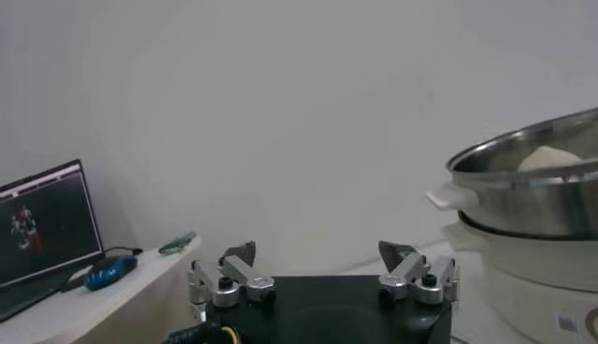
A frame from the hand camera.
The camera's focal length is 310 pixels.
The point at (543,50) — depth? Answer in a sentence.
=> Along the camera's viewing axis, the point at (543,50) is 0.636 meters out.
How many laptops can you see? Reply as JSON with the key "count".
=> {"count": 1}
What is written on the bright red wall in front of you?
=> The wall is not red but plain white or pale grey, and no writing is visible on it.
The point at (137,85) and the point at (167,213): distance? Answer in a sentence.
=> The Euclidean distance from the point at (137,85) to the point at (167,213) measures 0.322 meters.
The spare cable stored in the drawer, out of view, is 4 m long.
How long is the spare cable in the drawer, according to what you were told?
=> The spare cable in the drawer is 4 m long.
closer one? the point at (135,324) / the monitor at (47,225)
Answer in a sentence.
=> Comparing how far the point at (135,324) and the monitor at (47,225) are from the camera, the nearer is the monitor at (47,225).
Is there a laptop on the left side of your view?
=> Yes, there is.
